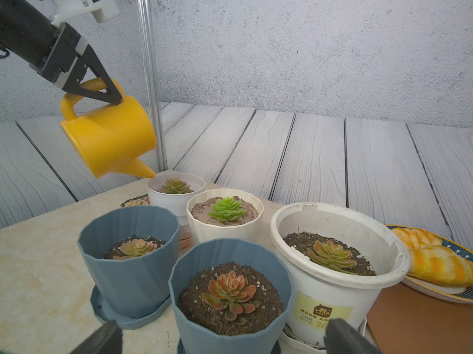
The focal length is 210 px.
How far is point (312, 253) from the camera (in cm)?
29.5
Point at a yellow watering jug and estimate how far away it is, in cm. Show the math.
Location: (110, 135)
Edge pixels: (77, 151), (147, 116)
Apparent size = sqrt((147 - 77)^2 + (151 - 116)^2) = 78 px
Actual size: about 11.7 cm
Depth = focal length * actual size / apparent size = 210 * 11.7 / 78 = 31.5 cm
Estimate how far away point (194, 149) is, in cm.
82.3
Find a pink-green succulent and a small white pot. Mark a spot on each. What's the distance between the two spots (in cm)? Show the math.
Pink-green succulent: at (228, 295), depth: about 23.7 cm
Small white pot: at (332, 294), depth: about 23.6 cm
Difference in the image plane: about 11.5 cm
Depth difference = 23.7 - 23.6 = 0.1 cm
Total distance = sqrt(difference in the image plane^2 + depth difference^2) = sqrt(11.5^2 + 0.1^2) = 11.5 cm
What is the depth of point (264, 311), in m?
0.235
